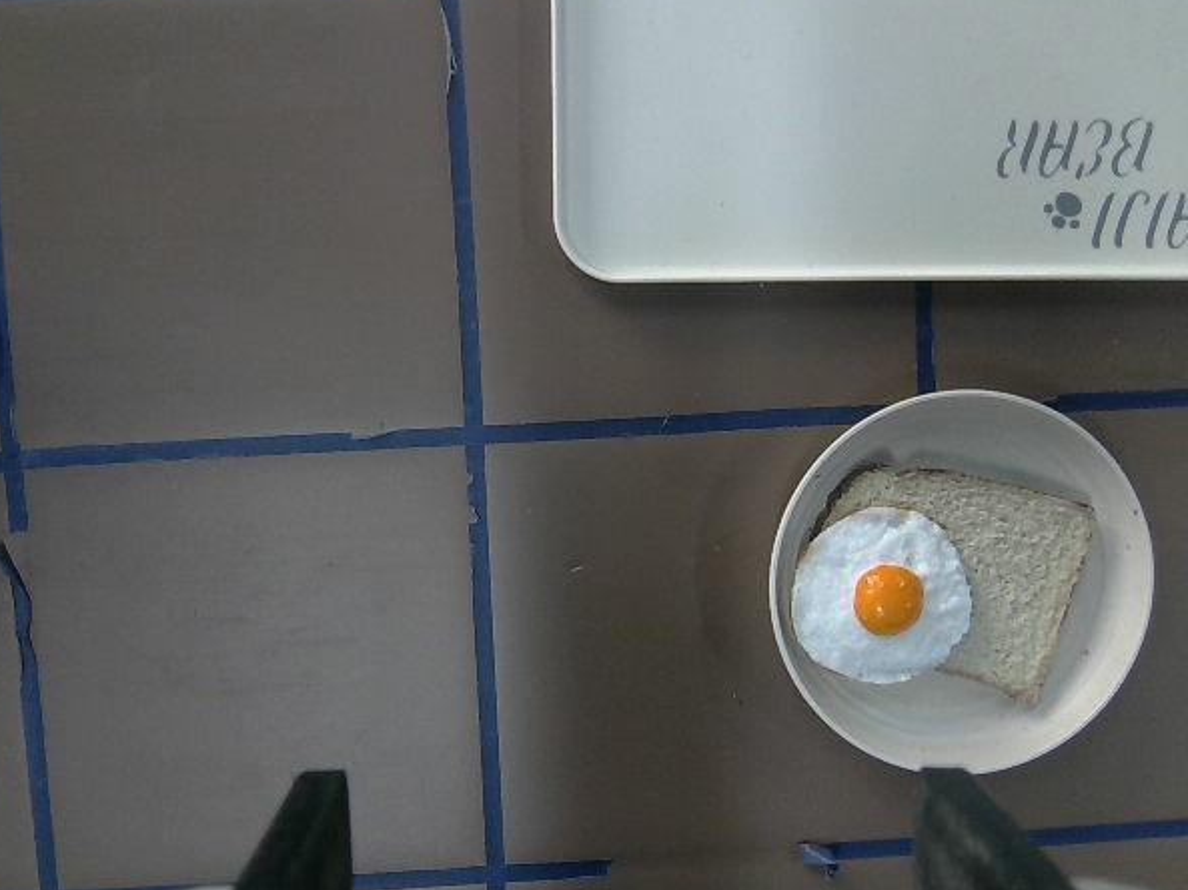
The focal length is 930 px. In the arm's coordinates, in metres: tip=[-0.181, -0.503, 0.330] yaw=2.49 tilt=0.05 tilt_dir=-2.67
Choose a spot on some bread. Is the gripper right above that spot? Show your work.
Bread: at (1020, 538)
Going straight down, the gripper lands at: (562, 530)
Offset right in the picture: about 0.237 m
Offset up in the picture: about -0.004 m
Picture right, in the arm's axes = (cos(yaw), sin(yaw)) = (cos(2.49), sin(2.49)) = (-0.795, 0.606)
Picture up, in the arm's axes = (-sin(yaw), cos(yaw)) = (-0.606, -0.795)
Move = offset right * picture right + offset up * picture up = 0.237 * (-0.795, 0.606) + (-0.004) * (-0.606, -0.795) = (-0.186, 0.147) m
New position = tip + move = (-0.181, -0.503) + (-0.186, 0.147) = (-0.367, -0.356) m
Length of the move = sqrt((-0.186)^2 + 0.147^2) = 0.237 m
Lined up (within 0.02 m)? 0.237 >= 0.02, so no
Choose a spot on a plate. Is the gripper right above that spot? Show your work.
Plate: at (936, 718)
Going straight down, the gripper lands at: (562, 530)
Offset right in the picture: about 0.200 m
Offset up in the picture: about -0.102 m
Picture right, in the arm's axes = (cos(yaw), sin(yaw)) = (cos(2.49), sin(2.49)) = (-0.795, 0.606)
Picture up, in the arm's axes = (-sin(yaw), cos(yaw)) = (-0.606, -0.795)
Move = offset right * picture right + offset up * picture up = 0.200 * (-0.795, 0.606) + (-0.102) * (-0.606, -0.795) = (-0.097, 0.202) m
New position = tip + move = (-0.181, -0.503) + (-0.097, 0.202) = (-0.278, -0.301) m
Length of the move = sqrt((-0.097)^2 + 0.202^2) = 0.224 m
Lined up (within 0.02 m)? 0.224 >= 0.02, so no
